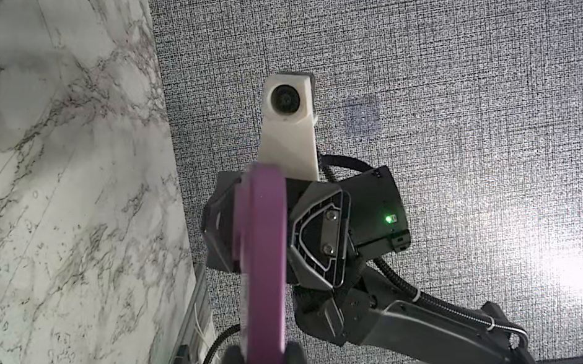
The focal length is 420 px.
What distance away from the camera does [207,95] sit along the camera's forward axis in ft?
2.401

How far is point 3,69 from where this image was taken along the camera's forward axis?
26.0cm

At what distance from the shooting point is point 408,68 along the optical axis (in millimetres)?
745

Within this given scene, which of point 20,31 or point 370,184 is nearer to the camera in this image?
point 20,31

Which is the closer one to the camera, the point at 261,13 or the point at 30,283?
the point at 30,283

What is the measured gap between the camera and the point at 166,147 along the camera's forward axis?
640 mm

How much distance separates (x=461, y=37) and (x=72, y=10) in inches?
24.94

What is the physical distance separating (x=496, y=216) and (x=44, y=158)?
0.776 m

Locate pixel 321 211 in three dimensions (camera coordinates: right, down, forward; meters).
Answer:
(0.019, 0.017, 0.276)

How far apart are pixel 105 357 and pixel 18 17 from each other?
10.99 inches

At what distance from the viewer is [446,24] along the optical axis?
2.396ft

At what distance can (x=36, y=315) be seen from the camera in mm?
280

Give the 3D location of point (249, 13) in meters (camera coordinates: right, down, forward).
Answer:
(-0.073, -0.278, 0.701)

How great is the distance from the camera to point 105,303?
1.263 ft

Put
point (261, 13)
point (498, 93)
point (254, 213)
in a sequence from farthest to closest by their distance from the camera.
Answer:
point (498, 93), point (261, 13), point (254, 213)

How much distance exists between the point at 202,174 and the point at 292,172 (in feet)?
1.572

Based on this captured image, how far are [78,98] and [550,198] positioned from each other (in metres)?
0.820

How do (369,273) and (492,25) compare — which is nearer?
(369,273)

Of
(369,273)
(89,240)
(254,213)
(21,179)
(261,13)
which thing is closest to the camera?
(254,213)

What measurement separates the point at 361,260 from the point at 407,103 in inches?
17.35

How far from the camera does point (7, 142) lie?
26.0cm

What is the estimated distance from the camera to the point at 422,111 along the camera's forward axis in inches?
30.17

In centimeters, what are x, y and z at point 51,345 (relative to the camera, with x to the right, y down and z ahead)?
(-17.2, 10.8, 29.5)
